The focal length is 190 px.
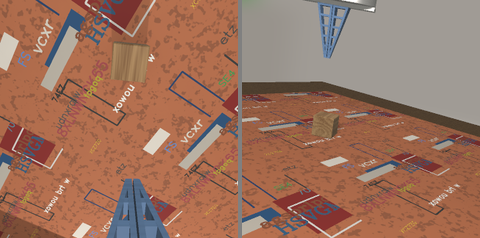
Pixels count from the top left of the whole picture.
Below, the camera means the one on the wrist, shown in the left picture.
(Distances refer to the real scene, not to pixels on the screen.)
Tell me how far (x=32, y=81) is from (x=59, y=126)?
71mm

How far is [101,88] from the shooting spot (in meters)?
0.25

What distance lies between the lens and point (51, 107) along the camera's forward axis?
0.862 feet

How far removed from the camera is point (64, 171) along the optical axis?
1.012ft

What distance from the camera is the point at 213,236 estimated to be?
0.36 m

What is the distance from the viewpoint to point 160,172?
30.4 centimetres

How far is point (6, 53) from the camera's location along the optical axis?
235 millimetres

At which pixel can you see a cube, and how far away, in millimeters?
(129,61), 197 millimeters

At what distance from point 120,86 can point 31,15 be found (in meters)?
0.13

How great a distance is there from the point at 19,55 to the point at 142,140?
199mm

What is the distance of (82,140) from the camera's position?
283 mm

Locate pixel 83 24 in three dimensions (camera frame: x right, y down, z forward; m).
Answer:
(-0.042, -0.111, 0.218)

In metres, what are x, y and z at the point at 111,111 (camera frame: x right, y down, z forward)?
(-0.011, -0.011, 0.263)

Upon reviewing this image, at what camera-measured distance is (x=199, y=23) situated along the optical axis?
21.4 centimetres
